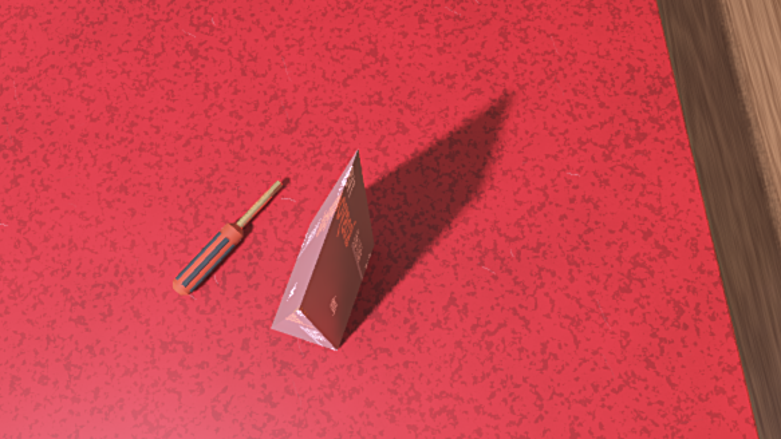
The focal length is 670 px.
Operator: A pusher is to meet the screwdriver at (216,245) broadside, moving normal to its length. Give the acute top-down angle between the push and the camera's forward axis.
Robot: 50°
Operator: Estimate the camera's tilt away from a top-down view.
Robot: 17°
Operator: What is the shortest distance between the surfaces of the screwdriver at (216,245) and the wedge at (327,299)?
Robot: 3 centimetres
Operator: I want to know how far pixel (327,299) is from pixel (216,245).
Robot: 12 centimetres
